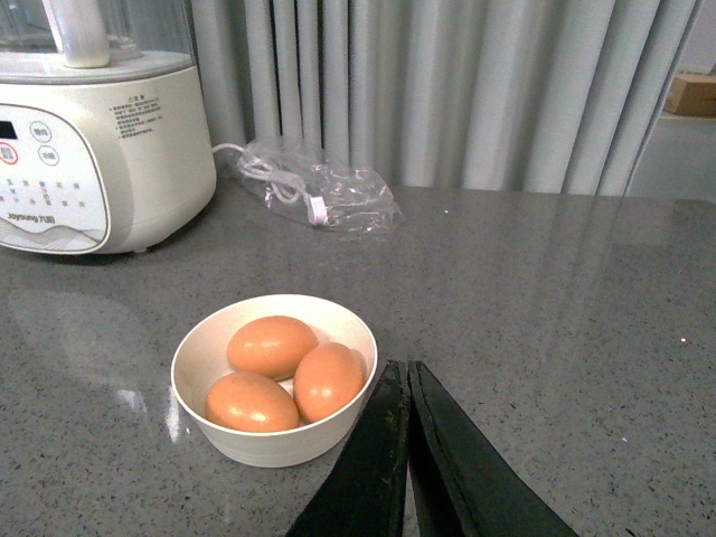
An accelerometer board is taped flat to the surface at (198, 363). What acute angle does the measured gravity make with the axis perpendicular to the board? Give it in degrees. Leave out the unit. 71
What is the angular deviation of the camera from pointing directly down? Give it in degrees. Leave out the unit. 60
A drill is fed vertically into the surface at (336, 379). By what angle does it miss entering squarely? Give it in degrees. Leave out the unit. 14
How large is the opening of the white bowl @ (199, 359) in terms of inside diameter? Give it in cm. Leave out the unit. 11.2
